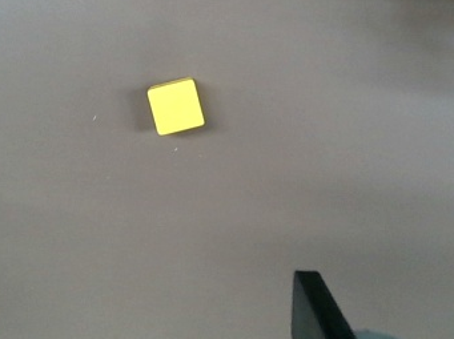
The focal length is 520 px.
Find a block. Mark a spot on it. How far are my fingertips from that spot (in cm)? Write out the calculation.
Where the fingertips would meet: pixel (146, 283), depth: about 16.4 cm
Block: pixel (177, 107), depth: about 53.5 cm
Ahead = object depth - fingertip depth = 53.5 - 16.4 = 37.1 cm
Right of the fingertips: about 0.8 cm
Down from the fingertips: about -4.9 cm
Total distance = sqrt(ahead^2 + right^2 + down^2) = sqrt(37.1^2 + 0.8^2 + (-4.9)^2) = 37.4 cm
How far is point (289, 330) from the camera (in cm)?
61.0
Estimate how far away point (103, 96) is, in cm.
58.3
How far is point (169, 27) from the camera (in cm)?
57.6
